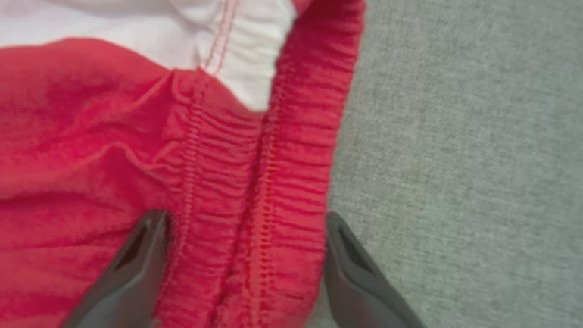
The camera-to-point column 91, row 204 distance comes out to 3.7 inches.
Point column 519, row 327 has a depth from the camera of 4.1 inches.
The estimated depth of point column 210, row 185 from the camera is 3.5 inches.
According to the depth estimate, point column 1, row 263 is 3.3 inches from the camera.
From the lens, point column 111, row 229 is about 3.7 inches away.
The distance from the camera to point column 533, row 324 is 4.1 inches.
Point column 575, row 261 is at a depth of 4.4 inches.
